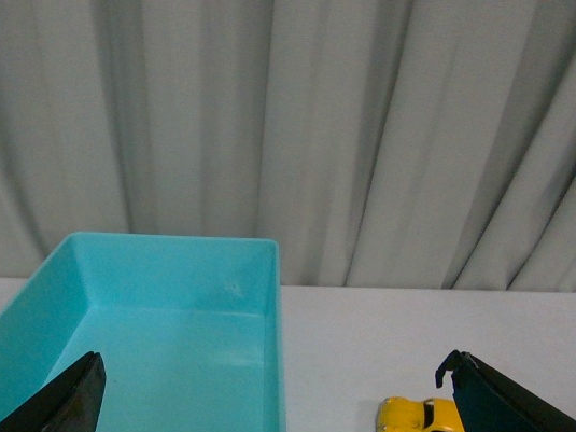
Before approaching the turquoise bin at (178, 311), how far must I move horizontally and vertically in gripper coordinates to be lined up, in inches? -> left by 2.9, down by 9.7
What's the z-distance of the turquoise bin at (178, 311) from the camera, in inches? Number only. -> 20.9
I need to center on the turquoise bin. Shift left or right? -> left
